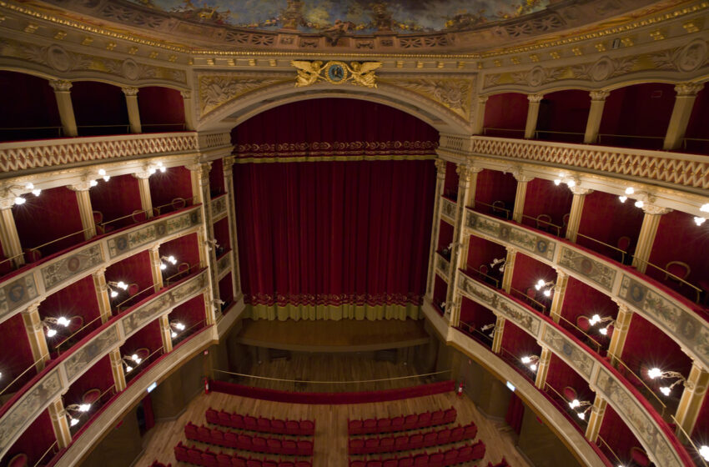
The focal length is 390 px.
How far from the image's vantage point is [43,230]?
29.1 feet

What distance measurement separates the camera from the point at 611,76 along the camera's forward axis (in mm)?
7996

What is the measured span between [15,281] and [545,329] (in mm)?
11487

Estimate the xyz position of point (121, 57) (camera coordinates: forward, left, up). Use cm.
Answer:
(916, 546, 411)

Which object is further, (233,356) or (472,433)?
(233,356)

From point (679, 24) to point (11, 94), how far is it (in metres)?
13.4

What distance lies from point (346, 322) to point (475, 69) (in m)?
10.2

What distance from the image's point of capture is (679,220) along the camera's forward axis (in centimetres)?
760

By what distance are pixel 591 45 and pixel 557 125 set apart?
10.9 feet

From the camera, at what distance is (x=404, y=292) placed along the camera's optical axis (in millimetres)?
15672

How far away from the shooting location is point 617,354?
840cm

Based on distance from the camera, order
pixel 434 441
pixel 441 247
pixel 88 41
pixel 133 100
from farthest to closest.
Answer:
pixel 441 247, pixel 434 441, pixel 133 100, pixel 88 41

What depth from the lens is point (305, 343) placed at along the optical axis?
14.3 meters

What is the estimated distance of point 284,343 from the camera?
14.3 meters

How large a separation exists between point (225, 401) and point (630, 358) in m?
11.9

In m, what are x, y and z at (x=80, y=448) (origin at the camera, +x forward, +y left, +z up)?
(8.82, 6.18, -4.85)

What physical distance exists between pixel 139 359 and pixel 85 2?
8.74 metres

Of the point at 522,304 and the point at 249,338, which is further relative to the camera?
the point at 249,338

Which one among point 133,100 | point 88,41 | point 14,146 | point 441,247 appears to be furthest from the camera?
point 441,247

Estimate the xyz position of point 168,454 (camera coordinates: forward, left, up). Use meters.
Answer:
(11.52, 5.50, -6.53)

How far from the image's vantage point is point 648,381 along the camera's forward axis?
26.6 ft

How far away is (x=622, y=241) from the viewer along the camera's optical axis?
347 inches

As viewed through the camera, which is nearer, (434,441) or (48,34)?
(48,34)
